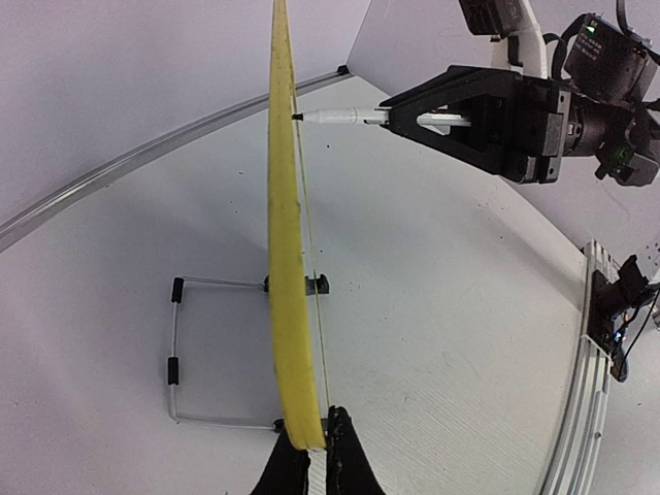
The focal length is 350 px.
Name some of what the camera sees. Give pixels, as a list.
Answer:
- wire stand [173,371]

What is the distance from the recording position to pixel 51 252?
33.6 cm

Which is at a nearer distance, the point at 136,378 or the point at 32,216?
the point at 136,378

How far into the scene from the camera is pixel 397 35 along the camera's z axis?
72.1cm

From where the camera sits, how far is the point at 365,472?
0.061 metres

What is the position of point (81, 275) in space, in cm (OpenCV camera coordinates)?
(-27.2, 4.0, 33.5)

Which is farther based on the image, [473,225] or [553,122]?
[473,225]

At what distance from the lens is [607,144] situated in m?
0.220

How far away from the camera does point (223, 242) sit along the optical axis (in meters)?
0.416

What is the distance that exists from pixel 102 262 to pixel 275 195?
375mm

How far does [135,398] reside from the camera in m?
0.283

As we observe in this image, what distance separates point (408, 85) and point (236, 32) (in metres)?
0.455

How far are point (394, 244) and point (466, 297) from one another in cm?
13.2

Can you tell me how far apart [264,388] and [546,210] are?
2.443 ft

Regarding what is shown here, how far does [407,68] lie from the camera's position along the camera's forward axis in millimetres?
754

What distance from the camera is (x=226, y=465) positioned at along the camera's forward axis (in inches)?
10.74

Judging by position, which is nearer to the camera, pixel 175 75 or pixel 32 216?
pixel 32 216

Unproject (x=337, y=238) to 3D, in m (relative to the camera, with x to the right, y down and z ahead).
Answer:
(0.022, -0.003, 0.471)
